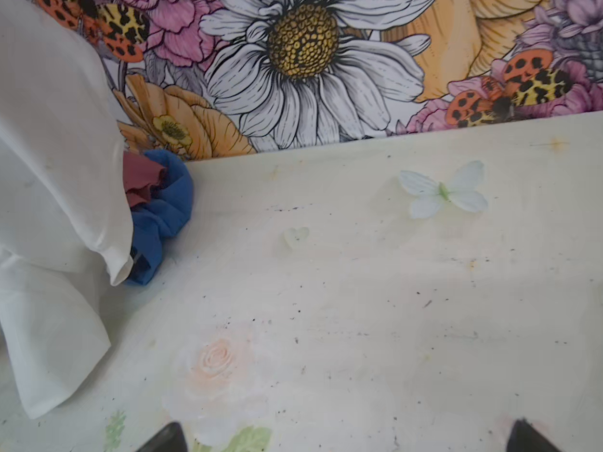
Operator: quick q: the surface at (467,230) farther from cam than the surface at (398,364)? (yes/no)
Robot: Yes.
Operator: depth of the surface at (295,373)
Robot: About 298 mm.
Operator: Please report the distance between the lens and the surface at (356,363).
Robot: I'd estimate 282 mm.
